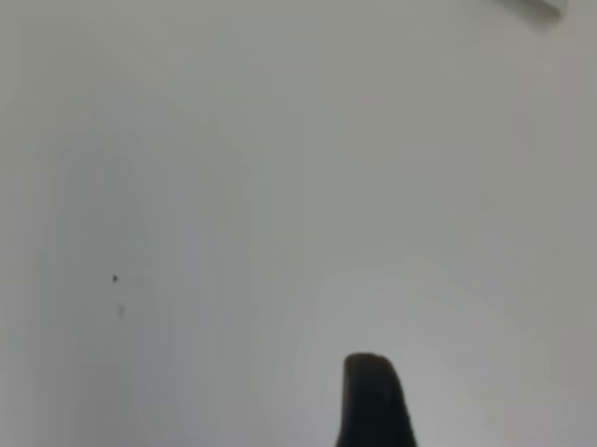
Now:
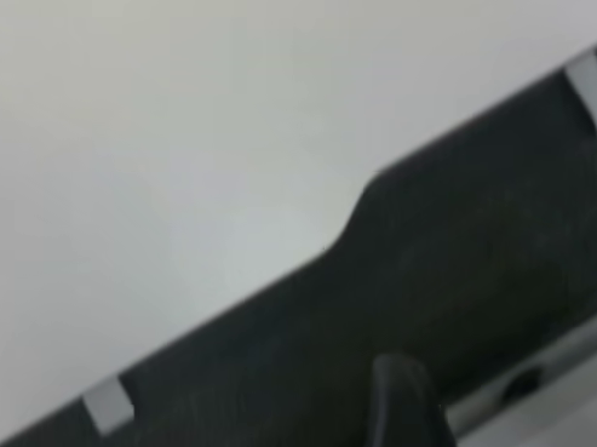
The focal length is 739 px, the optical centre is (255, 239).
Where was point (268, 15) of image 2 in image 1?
[502, 317]
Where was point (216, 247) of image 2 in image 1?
out of view
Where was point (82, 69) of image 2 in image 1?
[307, 327]
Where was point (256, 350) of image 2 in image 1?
out of view
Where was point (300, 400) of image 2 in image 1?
out of view
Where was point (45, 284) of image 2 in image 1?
out of view
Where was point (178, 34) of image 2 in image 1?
[407, 314]
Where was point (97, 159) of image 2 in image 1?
[300, 422]
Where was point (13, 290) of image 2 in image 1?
out of view
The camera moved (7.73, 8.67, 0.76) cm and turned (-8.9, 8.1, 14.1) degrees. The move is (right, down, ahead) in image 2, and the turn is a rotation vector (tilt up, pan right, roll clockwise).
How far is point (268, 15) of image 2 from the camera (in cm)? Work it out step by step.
Same point in image 1: (502, 317)
Lens distortion: small
Corrected for the turn = (502, 317) rotated by (8.9, -8.1, -14.1) degrees = (389, 154)
Shift in y = 154 - 15 = 139 px
Pixels from centre = 154 - 239 = -85 px
Depth = (focal length * move down - pixels from centre * move ahead) / shift = (739 * 8.67 - (-85) * 0.76) / 139 = (6407.13 - (-64.6)) / 139 = 6471.73 / 139 = 46.6 cm
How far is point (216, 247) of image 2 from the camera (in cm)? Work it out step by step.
Same point in image 1: out of view, so can't triangulate
Depth by eye ≈ 44.4 cm
